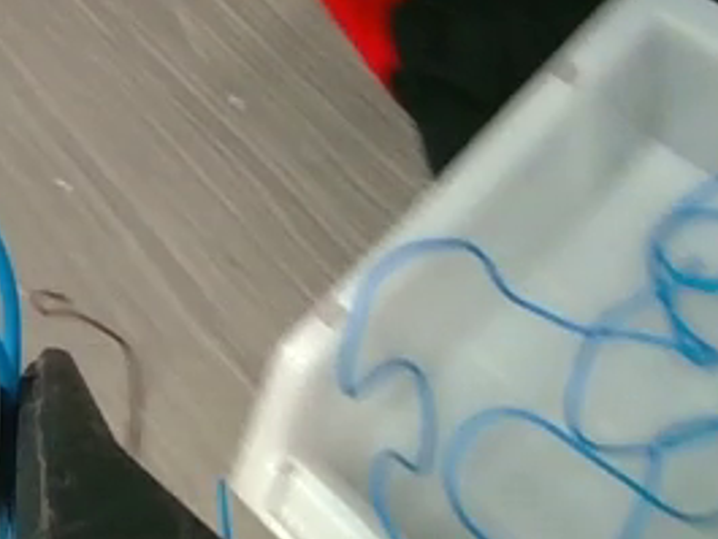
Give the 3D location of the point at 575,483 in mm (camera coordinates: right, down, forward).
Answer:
(58, 61, 367)

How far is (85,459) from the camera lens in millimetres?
100

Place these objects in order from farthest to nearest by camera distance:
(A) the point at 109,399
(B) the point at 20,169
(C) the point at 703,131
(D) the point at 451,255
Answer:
(B) the point at 20,169 → (A) the point at 109,399 → (C) the point at 703,131 → (D) the point at 451,255

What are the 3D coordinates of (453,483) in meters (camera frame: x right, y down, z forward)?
(0.026, 0.064, 0.374)

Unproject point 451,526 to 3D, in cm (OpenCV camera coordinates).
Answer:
(2.4, 7.6, 37.0)

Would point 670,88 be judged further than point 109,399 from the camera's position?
No

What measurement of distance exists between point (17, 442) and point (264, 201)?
0.32 meters

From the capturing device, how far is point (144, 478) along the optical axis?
9.7 cm

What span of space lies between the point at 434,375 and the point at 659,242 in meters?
0.08

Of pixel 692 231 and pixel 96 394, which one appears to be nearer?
pixel 692 231

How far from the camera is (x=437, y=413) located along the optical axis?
15.04 inches

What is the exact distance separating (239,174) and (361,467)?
0.384 ft

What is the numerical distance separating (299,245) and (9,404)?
30.0cm

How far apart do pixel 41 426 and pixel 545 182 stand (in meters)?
0.26

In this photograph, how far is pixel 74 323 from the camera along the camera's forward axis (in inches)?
16.60

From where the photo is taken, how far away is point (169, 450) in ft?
1.31

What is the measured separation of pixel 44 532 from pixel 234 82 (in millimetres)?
369

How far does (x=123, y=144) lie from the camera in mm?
442

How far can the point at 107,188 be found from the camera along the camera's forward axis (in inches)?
17.21

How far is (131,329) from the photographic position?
416 mm

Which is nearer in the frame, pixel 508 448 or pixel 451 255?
pixel 451 255

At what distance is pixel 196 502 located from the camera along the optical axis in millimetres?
391

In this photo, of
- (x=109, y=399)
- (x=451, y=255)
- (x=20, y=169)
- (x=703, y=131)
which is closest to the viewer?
(x=451, y=255)
